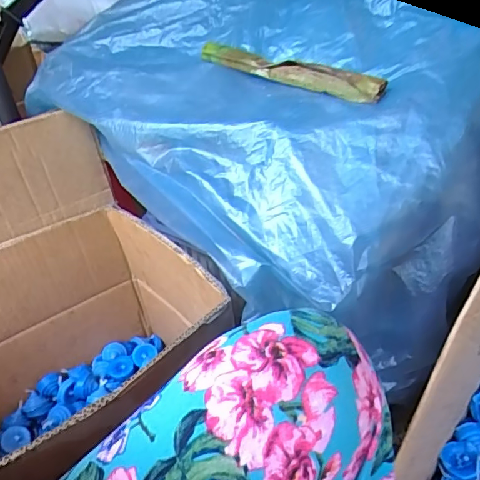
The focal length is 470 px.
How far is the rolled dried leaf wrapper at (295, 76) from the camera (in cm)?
41.9
